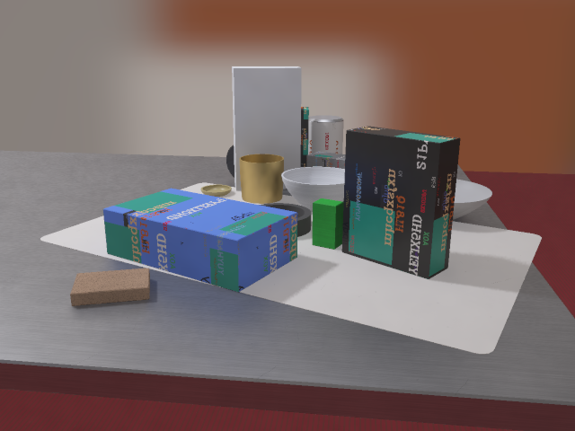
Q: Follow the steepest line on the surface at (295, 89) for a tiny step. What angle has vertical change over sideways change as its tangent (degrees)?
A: roughly 90°
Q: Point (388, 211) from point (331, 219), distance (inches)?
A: roughly 3.5 inches
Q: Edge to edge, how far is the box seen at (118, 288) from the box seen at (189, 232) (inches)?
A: roughly 1.0 inches
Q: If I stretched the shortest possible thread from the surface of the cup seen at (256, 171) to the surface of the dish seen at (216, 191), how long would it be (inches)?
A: roughly 0.9 inches
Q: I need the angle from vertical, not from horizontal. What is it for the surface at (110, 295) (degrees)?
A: roughly 1°
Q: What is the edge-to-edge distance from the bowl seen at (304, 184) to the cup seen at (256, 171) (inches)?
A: roughly 0.5 inches
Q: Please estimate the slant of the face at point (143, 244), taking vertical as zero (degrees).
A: roughly 0°
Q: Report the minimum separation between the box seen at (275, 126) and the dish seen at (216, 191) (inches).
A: roughly 0.5 inches
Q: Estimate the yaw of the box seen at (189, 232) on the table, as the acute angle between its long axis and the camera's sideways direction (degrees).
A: roughly 33°
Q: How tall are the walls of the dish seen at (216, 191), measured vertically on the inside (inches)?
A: roughly 0.3 inches
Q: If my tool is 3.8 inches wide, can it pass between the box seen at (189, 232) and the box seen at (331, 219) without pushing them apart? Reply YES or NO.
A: NO
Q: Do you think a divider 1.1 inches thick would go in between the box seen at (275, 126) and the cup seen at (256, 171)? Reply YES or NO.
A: NO
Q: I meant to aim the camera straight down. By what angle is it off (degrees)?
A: roughly 72°
